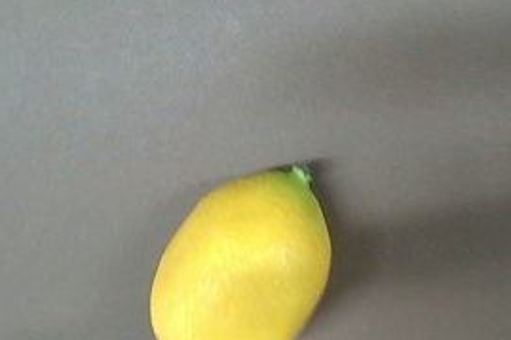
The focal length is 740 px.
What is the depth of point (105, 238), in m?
0.330
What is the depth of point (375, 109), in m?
0.311
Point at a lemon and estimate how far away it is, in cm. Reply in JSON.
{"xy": [242, 276], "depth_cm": 27.2}
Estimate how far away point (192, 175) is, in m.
0.322
